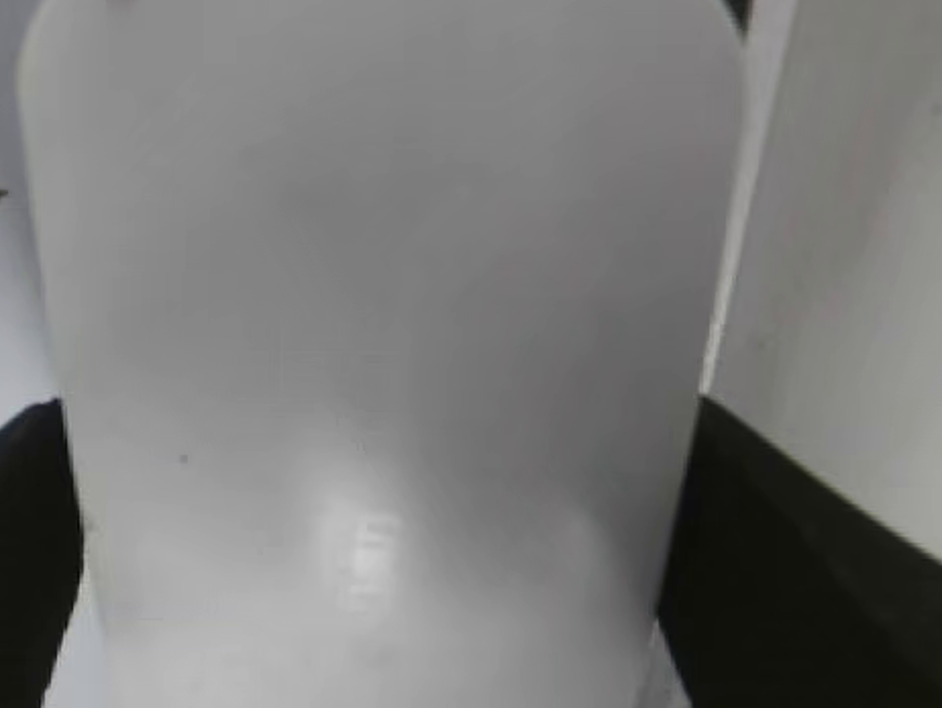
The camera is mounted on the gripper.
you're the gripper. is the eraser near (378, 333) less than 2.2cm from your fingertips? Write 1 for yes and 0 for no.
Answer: 0
